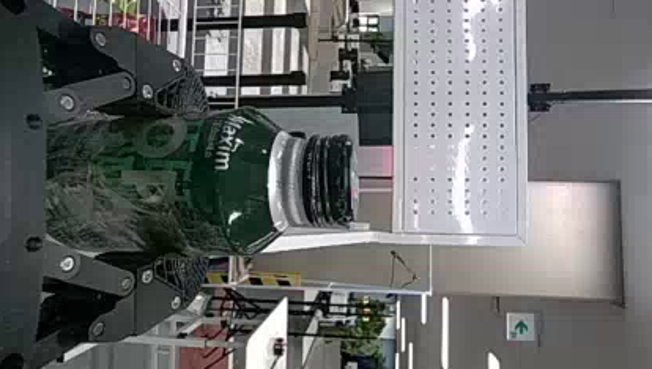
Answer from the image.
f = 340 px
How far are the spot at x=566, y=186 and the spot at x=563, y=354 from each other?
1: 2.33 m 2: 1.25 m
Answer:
2
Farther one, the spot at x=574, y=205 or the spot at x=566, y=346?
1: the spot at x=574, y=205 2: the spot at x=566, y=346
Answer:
2
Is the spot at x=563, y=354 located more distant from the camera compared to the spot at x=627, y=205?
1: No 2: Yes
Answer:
2
